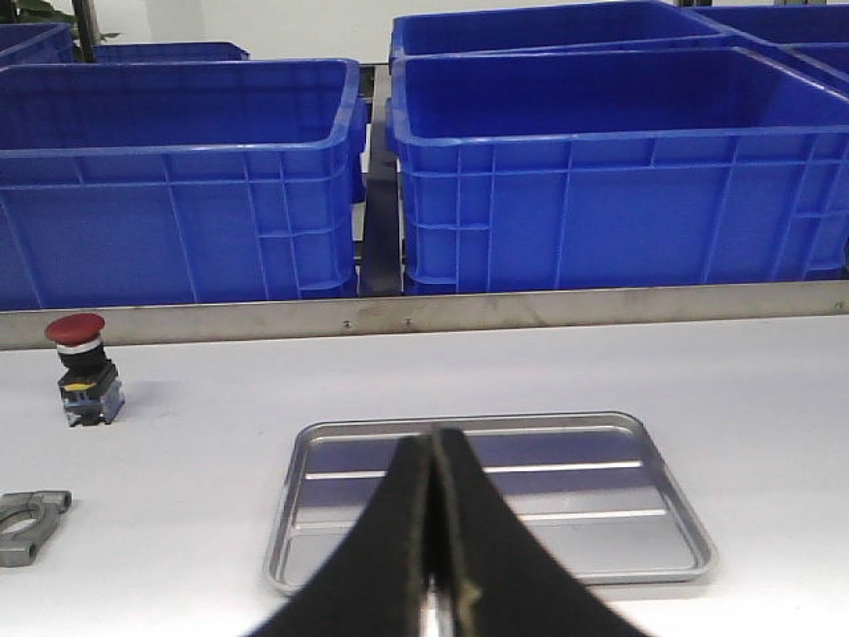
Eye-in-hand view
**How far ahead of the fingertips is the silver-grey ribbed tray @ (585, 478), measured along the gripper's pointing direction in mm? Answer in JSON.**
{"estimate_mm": 252}

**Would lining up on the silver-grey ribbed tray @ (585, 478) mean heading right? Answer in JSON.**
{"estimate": true}

